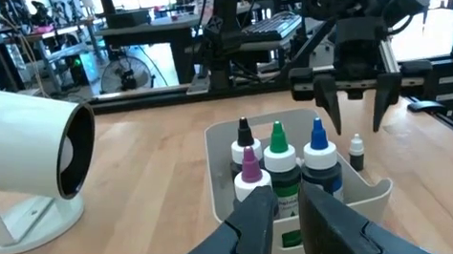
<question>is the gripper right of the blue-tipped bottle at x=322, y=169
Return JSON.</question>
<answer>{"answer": false}</answer>
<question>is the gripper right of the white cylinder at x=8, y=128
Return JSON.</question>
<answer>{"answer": true}</answer>
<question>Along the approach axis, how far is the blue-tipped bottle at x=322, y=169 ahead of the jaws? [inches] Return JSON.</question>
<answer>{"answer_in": 5.5}</answer>
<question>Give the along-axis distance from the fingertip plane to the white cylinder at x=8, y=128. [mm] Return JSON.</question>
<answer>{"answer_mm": 178}</answer>
